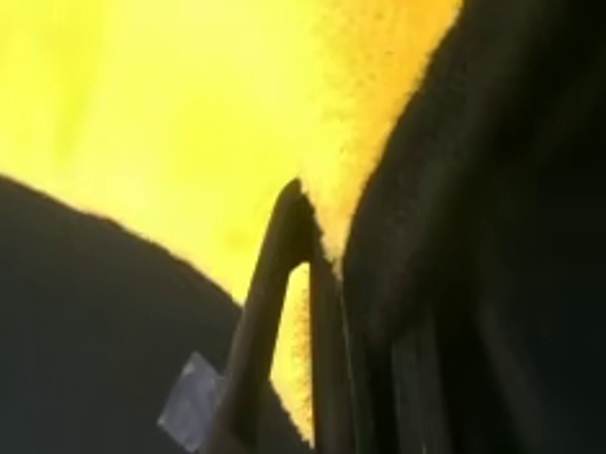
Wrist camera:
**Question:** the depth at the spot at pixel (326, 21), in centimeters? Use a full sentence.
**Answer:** The camera is separated from the spot at pixel (326, 21) by 13.8 centimeters.

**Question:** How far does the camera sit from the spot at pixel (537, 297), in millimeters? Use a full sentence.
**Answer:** The spot at pixel (537, 297) is at a depth of 153 millimeters.

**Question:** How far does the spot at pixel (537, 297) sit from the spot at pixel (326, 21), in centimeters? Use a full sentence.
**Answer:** Measured point to point, the spot at pixel (326, 21) and the spot at pixel (537, 297) are 6.3 centimeters apart.

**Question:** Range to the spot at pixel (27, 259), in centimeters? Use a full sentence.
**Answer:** The spot at pixel (27, 259) is at a depth of 22.8 centimeters.

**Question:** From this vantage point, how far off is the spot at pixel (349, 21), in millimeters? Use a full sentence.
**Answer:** The camera sees the spot at pixel (349, 21) at a depth of 137 millimeters.

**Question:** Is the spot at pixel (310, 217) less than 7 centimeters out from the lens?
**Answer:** no

